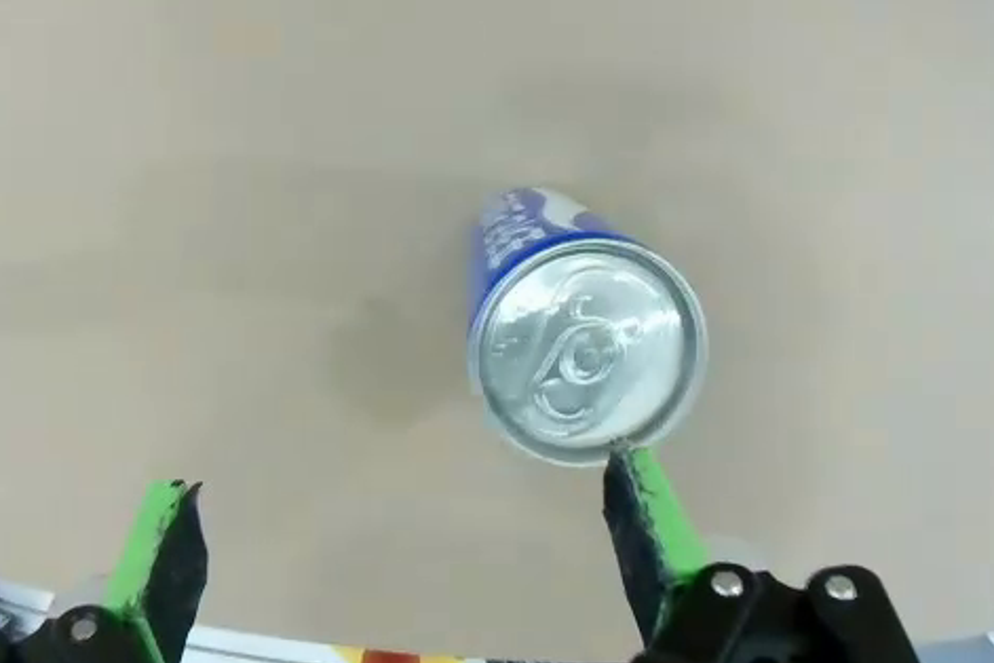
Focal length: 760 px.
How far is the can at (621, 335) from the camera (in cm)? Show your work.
Actual size ≈ 5.3 cm
Edges: (472, 319), (705, 344)
Size in pixels = √((705 − 472)² + (344 − 319)²) = 234 px
Distance from the camera = focal length × actual size ÷ size in pixels = 760 × 5.3 ÷ 234 = 17.2 cm
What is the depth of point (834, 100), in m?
0.27
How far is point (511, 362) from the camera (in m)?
0.16
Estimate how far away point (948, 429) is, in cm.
29.9
